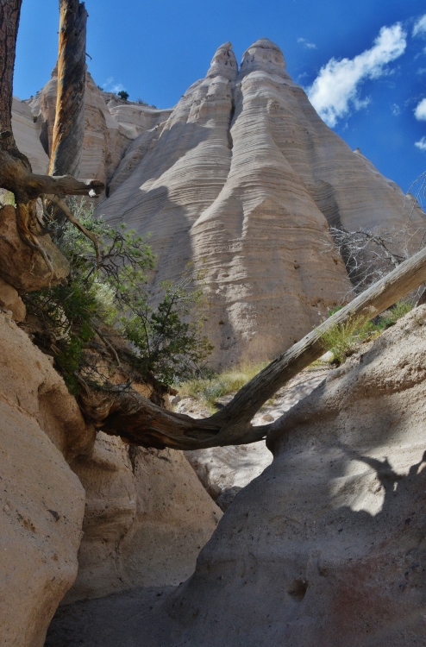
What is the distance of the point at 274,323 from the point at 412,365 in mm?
12346

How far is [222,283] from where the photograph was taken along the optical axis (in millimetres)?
17672

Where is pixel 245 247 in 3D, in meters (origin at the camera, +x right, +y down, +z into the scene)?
(1.01, -2.39, 18.36)

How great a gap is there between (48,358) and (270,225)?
48.8 ft

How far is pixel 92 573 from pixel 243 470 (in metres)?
4.13

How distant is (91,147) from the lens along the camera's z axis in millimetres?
27172

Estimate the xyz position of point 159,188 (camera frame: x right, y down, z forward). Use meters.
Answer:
(-2.04, -5.19, 22.56)

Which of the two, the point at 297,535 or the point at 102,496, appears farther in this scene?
the point at 102,496

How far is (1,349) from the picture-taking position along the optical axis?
4289mm

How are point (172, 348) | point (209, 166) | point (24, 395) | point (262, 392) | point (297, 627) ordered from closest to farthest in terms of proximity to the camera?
point (297, 627) → point (24, 395) → point (262, 392) → point (172, 348) → point (209, 166)

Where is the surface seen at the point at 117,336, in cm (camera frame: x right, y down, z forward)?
(-124, 17, 762)

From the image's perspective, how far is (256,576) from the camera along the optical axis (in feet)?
13.8

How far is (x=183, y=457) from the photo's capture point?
8.30m

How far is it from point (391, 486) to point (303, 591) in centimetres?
89

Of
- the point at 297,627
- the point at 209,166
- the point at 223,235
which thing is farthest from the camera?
the point at 209,166

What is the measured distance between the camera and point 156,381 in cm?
791

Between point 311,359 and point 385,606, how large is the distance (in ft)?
10.7

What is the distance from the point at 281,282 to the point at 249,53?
19275 mm

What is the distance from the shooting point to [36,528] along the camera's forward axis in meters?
3.42

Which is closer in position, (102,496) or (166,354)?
(102,496)

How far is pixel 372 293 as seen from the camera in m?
6.25

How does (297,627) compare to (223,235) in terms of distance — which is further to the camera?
(223,235)

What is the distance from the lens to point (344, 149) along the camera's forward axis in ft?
81.1
